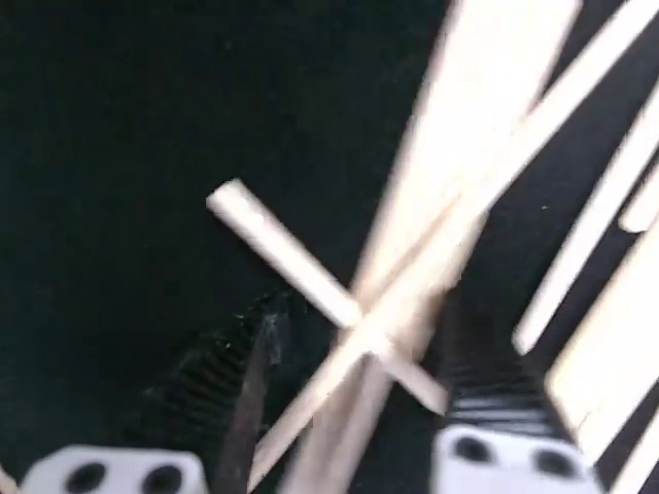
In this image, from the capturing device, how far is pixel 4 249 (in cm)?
11.9

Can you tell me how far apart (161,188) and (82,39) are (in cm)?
3.6

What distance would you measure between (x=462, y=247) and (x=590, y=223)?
3.3 cm

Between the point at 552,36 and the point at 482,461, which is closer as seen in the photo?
the point at 482,461

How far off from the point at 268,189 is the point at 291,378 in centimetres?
5.7

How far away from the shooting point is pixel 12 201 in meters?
0.115

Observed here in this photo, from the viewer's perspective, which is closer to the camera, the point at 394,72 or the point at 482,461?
the point at 482,461

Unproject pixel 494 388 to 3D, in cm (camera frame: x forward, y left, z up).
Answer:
(9.2, -3.0, -2.8)

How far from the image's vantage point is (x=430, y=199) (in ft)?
0.388

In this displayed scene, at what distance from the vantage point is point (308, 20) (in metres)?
0.103

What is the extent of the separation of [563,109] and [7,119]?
13.2 cm

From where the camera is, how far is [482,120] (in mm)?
112

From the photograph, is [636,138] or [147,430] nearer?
[147,430]

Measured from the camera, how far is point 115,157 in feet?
0.367

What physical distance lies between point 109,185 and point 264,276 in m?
0.044

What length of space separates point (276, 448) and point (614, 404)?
10.1cm

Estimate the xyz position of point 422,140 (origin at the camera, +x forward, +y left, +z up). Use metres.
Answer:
(0.113, -0.020, 0.026)

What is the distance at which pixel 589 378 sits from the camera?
0.133 metres

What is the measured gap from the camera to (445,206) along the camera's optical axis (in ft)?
0.391

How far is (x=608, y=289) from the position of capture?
125 mm

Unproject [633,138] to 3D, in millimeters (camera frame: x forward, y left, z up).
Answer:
(113, -71, 27)
